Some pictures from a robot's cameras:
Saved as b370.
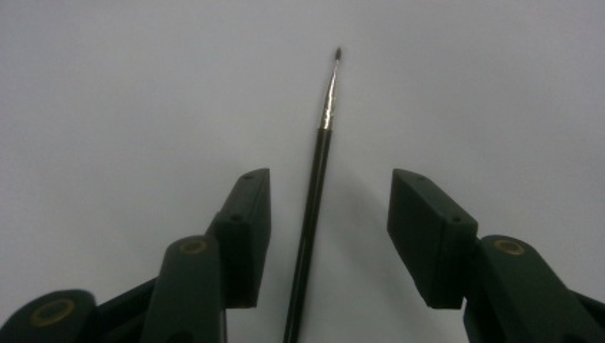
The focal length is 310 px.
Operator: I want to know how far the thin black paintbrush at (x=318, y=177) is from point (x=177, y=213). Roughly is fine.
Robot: 6 centimetres
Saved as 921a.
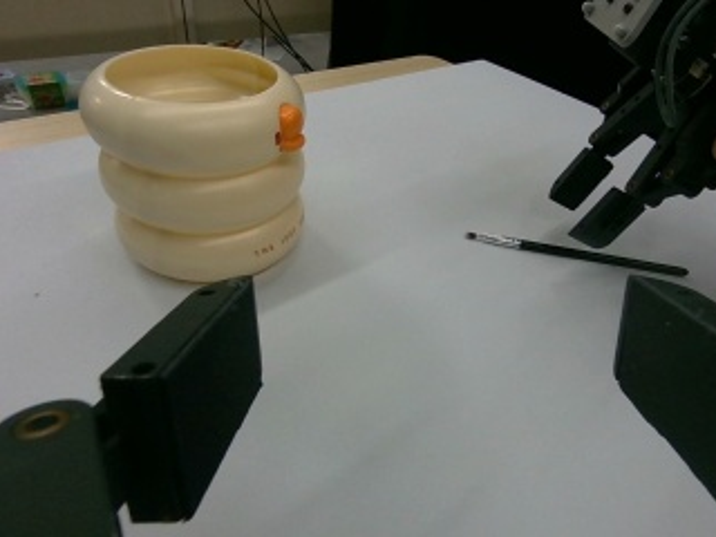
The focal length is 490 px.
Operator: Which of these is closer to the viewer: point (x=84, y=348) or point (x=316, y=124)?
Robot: point (x=84, y=348)
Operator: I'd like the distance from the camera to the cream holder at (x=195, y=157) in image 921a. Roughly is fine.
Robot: 21 centimetres
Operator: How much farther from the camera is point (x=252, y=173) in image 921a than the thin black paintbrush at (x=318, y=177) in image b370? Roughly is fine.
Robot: 10 centimetres
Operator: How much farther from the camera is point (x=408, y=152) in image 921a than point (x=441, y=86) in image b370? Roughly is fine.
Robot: 28 centimetres
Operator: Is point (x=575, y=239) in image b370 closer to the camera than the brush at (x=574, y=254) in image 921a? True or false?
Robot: true
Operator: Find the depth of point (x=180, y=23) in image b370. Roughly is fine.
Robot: 14 centimetres
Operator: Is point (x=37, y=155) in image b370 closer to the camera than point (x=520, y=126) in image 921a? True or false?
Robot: true
